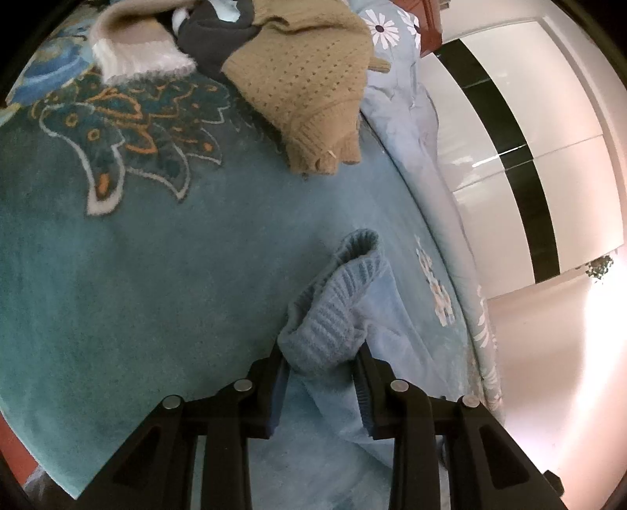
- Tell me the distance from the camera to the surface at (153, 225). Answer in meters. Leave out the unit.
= 0.087
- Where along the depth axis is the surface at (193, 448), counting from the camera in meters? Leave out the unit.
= 0.054
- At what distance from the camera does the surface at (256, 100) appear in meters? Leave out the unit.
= 0.139
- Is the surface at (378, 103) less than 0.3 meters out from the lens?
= Nope.
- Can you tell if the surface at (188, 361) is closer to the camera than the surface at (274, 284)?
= Yep.
